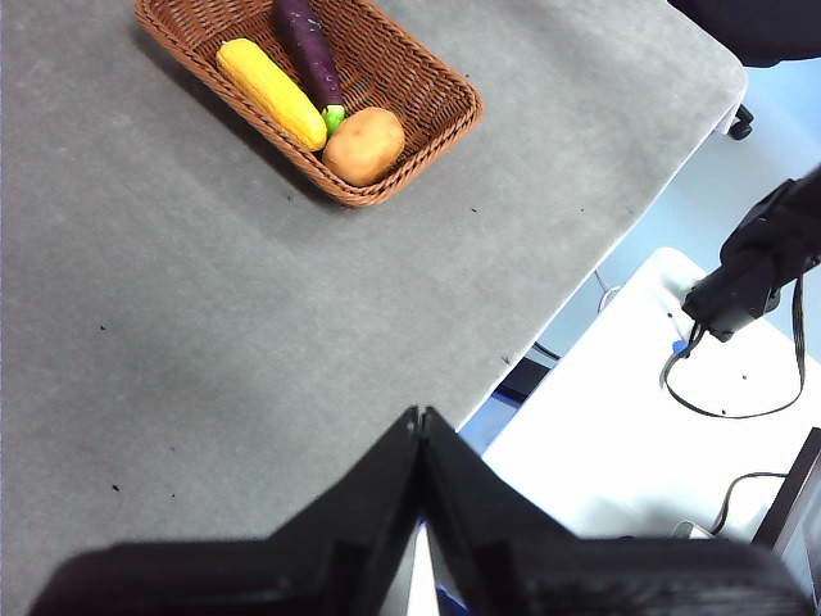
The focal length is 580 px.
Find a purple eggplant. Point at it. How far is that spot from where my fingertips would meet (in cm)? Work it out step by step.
Where the fingertips would meet: at (419, 426), depth ≈ 13.3 cm
Purple eggplant: at (309, 44), depth ≈ 58.2 cm
Ahead = object depth - fingertip depth = 58.2 - 13.3 = 44.9 cm
Right of the fingertips ≈ -11.0 cm
Down from the fingertips ≈ -29.0 cm
Total distance = sqrt(ahead^2 + right^2 + down^2) = sqrt(44.9^2 + (-11.0)^2 + (-29.0)^2) = 54.6 cm
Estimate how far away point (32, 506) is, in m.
0.385
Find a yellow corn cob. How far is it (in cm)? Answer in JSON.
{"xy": [271, 94], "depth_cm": 53.9}
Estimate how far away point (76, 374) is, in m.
0.428
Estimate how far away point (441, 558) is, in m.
0.098
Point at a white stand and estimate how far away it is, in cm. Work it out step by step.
Location: (642, 438)
Edges: (571, 347), (734, 478)
Size in the image = sqrt((734 - 571)^2 + (478 - 347)^2) = 209 px
Actual size ≈ 18.6 cm
Distance = focal length * actual size / size in the image = 580 * 18.6 / 209 = 51.6 cm
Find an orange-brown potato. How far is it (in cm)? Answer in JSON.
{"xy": [362, 144], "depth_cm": 54.5}
